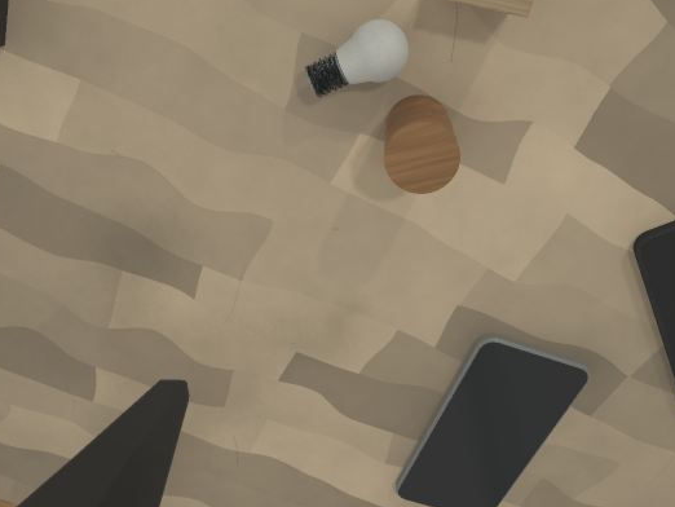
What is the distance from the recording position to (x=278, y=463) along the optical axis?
0.425 meters

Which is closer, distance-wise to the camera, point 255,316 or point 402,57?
point 402,57

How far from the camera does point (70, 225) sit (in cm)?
33.8

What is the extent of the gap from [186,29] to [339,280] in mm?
159

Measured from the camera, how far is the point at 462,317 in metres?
0.347

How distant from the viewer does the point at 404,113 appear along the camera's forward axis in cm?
26.2

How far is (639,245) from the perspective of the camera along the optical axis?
306 millimetres

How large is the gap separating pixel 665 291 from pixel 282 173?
226mm

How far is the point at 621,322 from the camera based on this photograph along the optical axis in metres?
0.340

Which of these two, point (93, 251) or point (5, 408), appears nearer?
point (93, 251)

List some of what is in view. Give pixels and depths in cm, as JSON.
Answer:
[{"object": "bulb", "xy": [361, 58], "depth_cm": 25.2}, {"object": "cylinder", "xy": [420, 145], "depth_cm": 24.8}]

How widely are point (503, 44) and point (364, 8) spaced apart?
69 mm

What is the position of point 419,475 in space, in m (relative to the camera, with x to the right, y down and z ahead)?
(0.059, 0.158, 0.408)

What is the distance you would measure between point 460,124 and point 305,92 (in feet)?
0.266

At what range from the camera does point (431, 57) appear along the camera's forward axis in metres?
0.273

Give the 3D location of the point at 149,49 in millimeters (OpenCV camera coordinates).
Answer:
(-93, -101, 283)

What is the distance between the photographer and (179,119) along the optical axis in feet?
0.984
